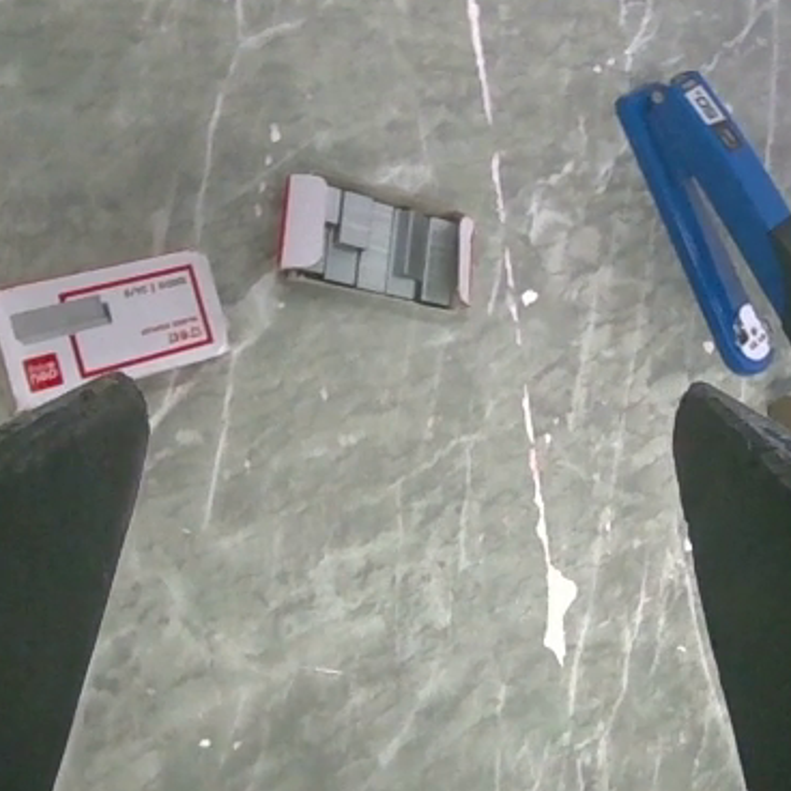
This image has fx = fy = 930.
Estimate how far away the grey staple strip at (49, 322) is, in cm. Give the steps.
Actual size ~ 2.8 cm
Endpoints: (11, 332), (107, 308)
Size in pixels = sqrt((107 - 11)**2 + (332 - 308)**2) = 99 px
Distance = focal length * actual size / size in pixels = 930 * 2.8 / 99 = 26.3 cm
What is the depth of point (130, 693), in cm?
29.0
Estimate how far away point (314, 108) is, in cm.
35.7
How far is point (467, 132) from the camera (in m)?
0.395
